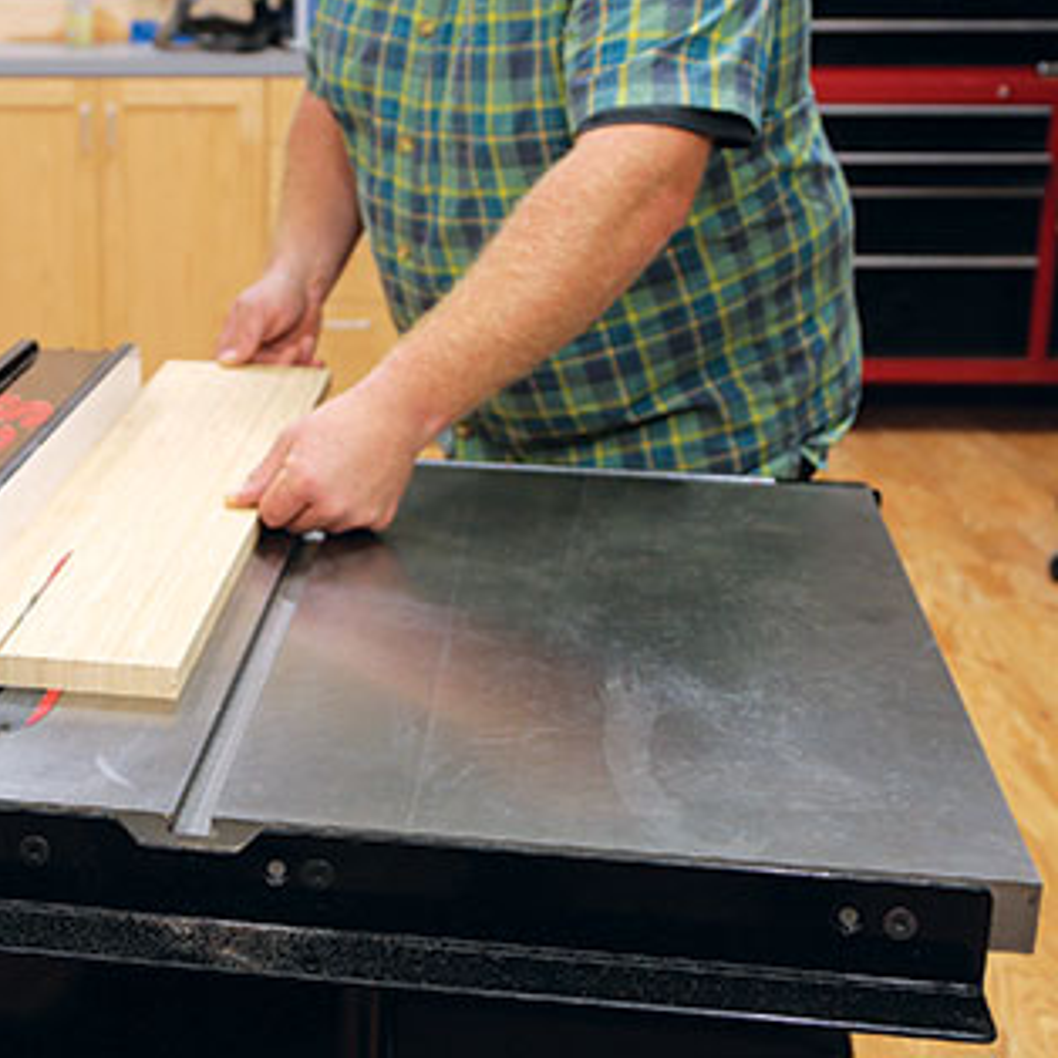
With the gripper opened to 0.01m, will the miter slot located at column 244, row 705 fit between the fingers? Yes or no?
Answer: No
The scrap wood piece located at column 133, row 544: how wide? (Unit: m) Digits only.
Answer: 0.14
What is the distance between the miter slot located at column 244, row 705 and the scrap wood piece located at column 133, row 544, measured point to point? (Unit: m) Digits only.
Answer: 0.23
